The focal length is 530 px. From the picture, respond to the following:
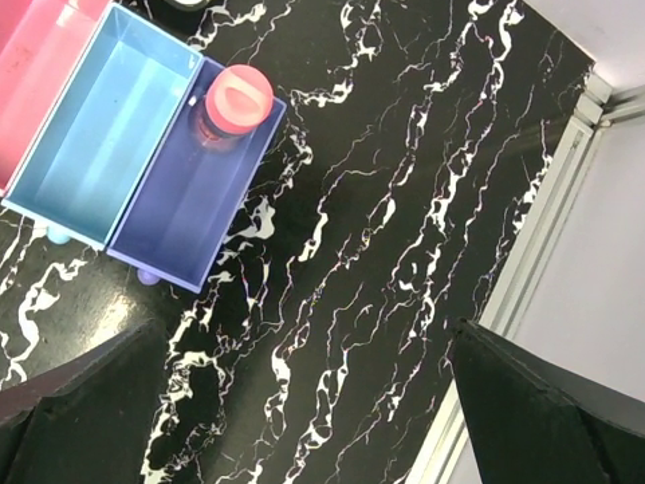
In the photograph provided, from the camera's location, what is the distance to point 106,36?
0.41m

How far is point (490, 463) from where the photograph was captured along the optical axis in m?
0.12

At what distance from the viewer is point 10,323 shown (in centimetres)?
42.4

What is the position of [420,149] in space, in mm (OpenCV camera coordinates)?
(100, -94, 545)

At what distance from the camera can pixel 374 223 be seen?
0.53 m

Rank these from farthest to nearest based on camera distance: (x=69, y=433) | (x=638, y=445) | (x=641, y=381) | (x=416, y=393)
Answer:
(x=416, y=393) → (x=641, y=381) → (x=69, y=433) → (x=638, y=445)

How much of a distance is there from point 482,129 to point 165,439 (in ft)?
1.46

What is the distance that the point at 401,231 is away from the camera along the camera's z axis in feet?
1.76

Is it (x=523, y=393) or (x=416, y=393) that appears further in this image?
(x=416, y=393)

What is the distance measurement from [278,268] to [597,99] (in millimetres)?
446

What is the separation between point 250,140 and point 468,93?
244 mm

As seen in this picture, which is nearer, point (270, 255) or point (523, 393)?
point (523, 393)

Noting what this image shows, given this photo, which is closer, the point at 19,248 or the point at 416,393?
the point at 19,248

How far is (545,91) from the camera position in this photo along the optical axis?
1.954 feet

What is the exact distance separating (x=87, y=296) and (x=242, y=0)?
0.30m

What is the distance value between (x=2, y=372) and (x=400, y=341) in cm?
36.4

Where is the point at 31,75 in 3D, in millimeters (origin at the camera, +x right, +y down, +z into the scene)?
(-239, -137, 428)

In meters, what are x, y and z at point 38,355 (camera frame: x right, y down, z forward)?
(-0.239, 0.096, 0.430)

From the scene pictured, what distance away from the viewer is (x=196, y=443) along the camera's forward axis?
1.546ft

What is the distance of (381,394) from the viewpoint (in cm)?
52.9

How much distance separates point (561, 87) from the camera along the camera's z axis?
60.2 cm

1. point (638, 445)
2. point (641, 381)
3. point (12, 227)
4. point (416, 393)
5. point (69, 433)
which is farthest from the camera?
point (416, 393)

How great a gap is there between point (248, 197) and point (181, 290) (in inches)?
4.11
